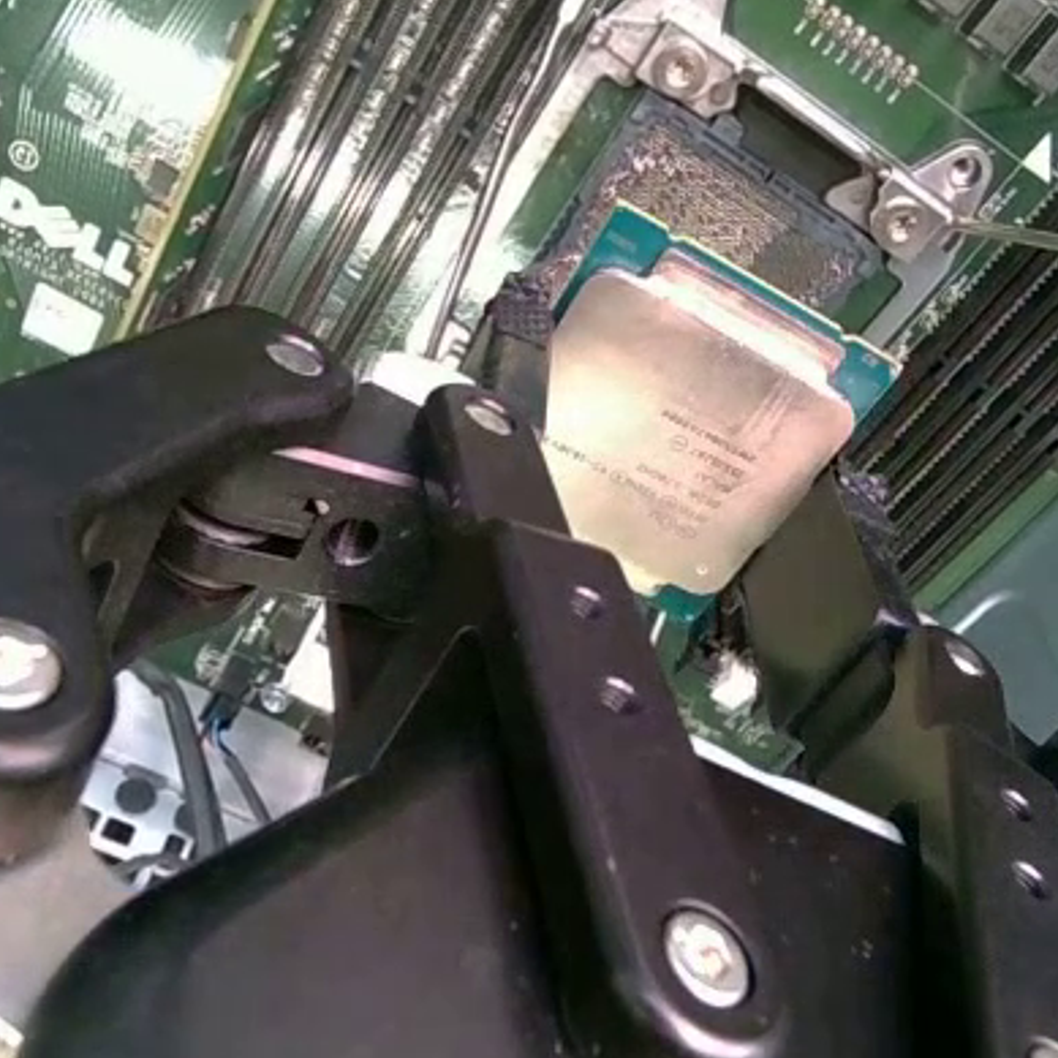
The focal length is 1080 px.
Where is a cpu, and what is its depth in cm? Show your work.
Pixel: (700, 441)
Edge pixels: (551, 337), (802, 494)
Span in the image = sqrt((802 - 551)**2 + (494 - 337)**2) = 296 px
True span ~ 4.2 cm
Distance from the camera = focal length * true span / span in the image = 1080 * 4.2 / 296 = 15.3 cm
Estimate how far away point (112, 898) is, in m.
0.063
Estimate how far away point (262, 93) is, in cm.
16.7
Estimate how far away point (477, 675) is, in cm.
8.5
